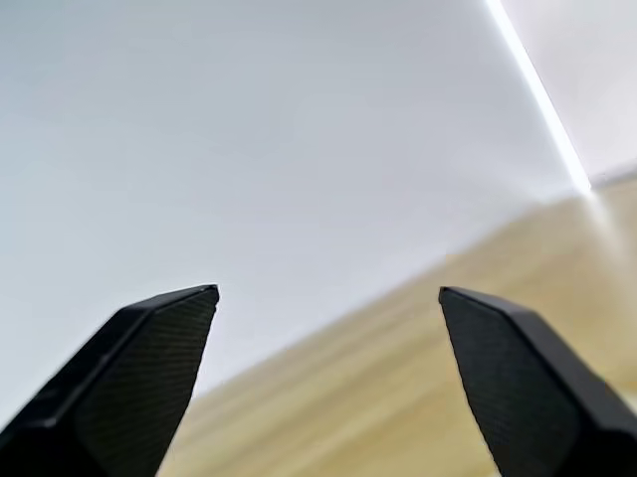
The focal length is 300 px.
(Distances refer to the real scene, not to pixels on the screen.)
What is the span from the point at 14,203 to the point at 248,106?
1.421ft

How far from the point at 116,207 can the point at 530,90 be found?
903mm

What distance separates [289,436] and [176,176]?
0.47 metres

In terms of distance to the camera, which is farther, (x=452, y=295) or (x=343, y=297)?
(x=343, y=297)

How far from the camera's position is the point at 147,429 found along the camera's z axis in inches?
2.51

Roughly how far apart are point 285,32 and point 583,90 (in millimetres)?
644

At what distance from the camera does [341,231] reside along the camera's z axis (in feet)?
2.00

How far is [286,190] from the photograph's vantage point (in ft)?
1.93

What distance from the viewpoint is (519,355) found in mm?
62

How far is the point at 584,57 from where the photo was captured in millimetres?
616

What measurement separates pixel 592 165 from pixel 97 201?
3.385 ft

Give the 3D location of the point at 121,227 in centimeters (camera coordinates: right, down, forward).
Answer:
(-35.7, -5.3, 53.5)

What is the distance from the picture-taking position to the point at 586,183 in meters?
0.70

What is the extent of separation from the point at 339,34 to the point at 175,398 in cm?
72.0

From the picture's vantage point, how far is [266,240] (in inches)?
22.87

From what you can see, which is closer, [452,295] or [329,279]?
[452,295]

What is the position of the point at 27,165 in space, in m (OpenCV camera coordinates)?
(-0.504, -0.156, 0.507)

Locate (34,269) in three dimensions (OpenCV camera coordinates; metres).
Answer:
(-0.497, 0.022, 0.515)

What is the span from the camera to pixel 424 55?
2.123 ft

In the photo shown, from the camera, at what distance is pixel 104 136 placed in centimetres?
52.8

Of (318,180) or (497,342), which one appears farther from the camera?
(318,180)
